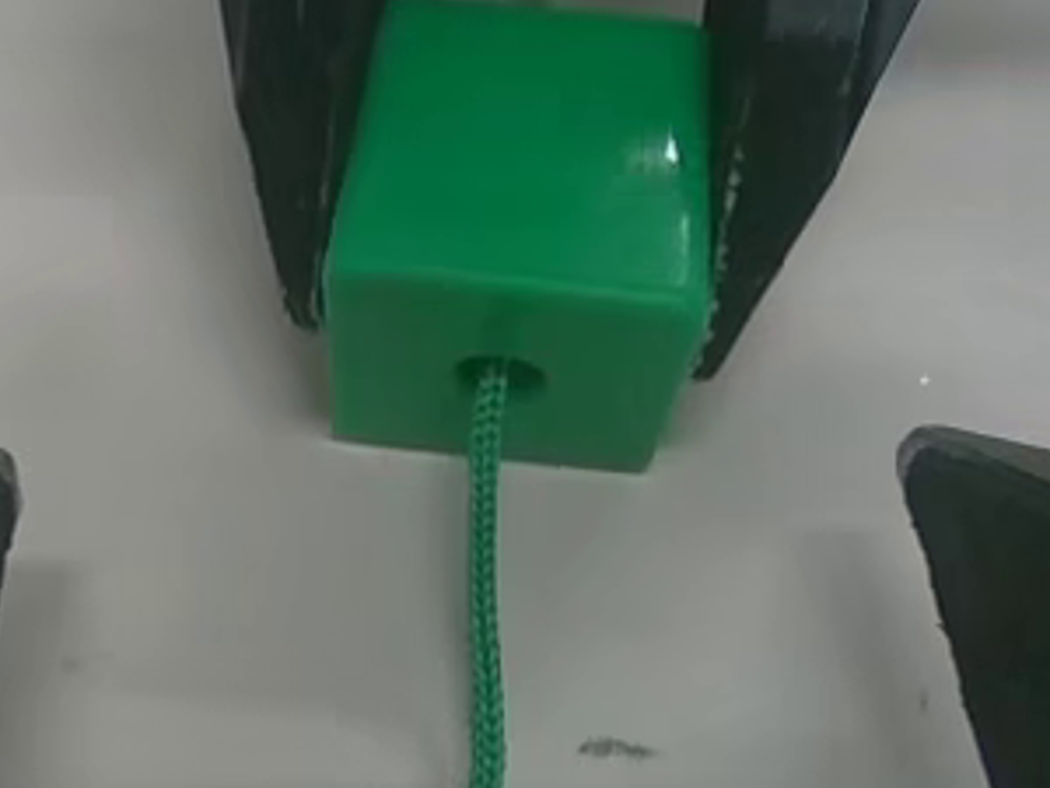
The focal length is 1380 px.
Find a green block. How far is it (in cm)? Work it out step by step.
Position in the image: (526, 187)
Edge pixels: (338, 213), (707, 252)
Size in pixels = √((707 - 338)² + (252 - 213)²) = 371 px
Real size ≈ 2.7 cm
Depth = focal length · real size / size in pixels = 1380 · 2.7 / 371 = 10.0 cm
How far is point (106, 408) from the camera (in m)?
0.122
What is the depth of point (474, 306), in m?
0.103
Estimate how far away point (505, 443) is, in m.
0.116
